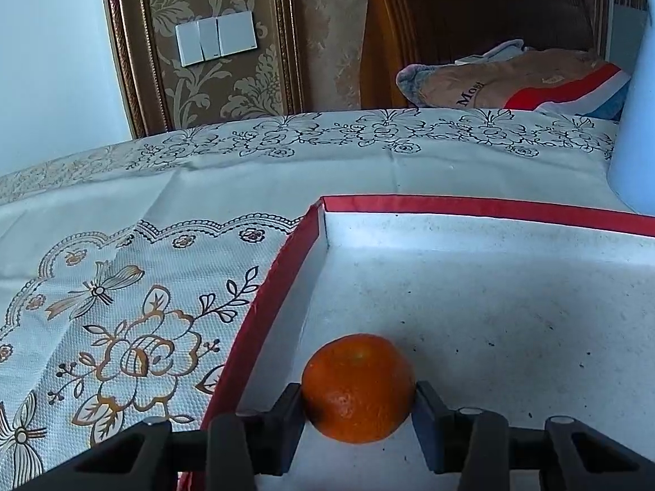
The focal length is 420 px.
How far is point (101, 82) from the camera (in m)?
0.61
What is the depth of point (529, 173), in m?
0.33
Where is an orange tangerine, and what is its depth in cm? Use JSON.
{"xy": [360, 388], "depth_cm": 13.5}
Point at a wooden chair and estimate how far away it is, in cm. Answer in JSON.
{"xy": [447, 3], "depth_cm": 100.2}
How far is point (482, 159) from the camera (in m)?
0.35
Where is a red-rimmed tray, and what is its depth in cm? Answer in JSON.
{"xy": [531, 211], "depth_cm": 22.6}
